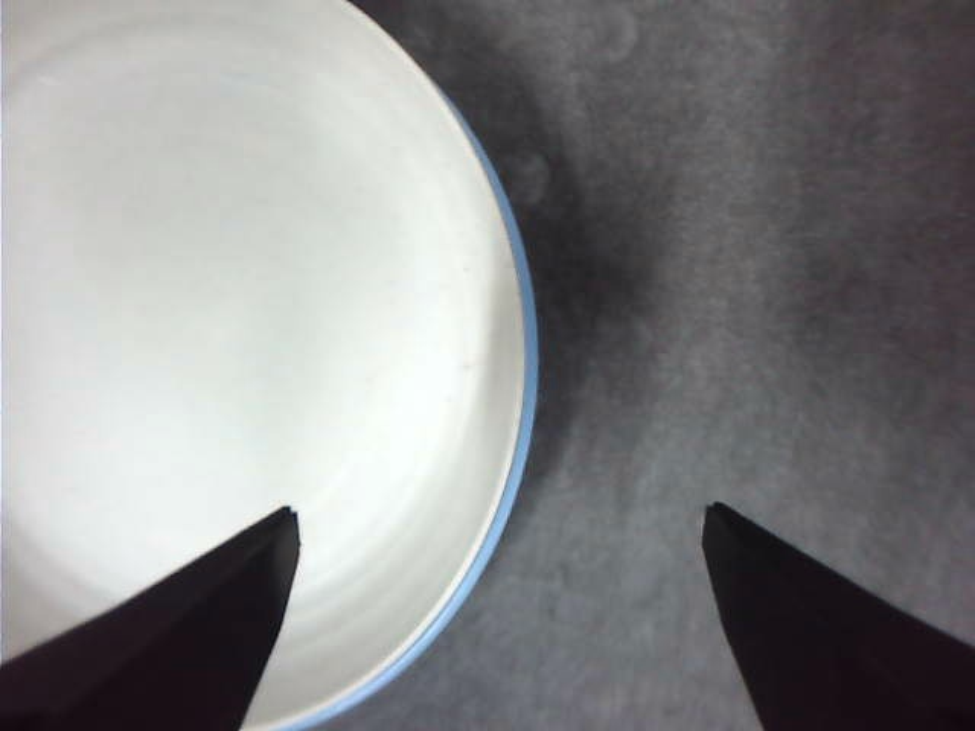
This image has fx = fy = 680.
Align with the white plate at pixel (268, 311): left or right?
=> Left.
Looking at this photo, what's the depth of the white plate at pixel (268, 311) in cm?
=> Around 19.7 cm.
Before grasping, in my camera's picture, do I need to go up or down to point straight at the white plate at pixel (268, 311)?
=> Up.
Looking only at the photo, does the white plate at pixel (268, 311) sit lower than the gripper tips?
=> No.
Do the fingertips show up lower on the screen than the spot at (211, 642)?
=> No.
